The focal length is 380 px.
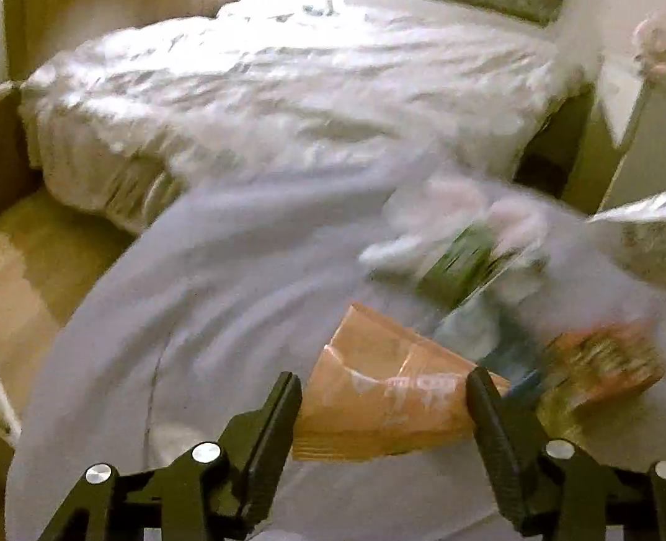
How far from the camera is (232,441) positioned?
8.1cm

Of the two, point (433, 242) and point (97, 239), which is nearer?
point (433, 242)

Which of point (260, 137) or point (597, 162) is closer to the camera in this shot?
point (260, 137)

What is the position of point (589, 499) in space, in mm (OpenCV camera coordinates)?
(46, 43, 50)

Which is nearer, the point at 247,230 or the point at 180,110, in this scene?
the point at 247,230

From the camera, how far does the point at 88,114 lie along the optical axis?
2.848ft

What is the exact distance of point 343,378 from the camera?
110 mm

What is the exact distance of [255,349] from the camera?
22.2 cm

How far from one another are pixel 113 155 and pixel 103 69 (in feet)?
2.775

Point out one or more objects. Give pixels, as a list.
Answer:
- white rumpled bed [294,82]

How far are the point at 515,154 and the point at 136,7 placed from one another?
6.936 ft

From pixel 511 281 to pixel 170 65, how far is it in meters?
1.459

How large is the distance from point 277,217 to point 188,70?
117.0 cm

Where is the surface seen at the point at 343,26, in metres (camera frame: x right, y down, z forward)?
(0.012, -1.248, 1.675)

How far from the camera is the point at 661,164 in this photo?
0.483 meters

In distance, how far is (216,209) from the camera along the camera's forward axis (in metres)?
0.305

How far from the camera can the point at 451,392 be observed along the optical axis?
105 mm

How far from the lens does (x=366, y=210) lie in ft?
1.083
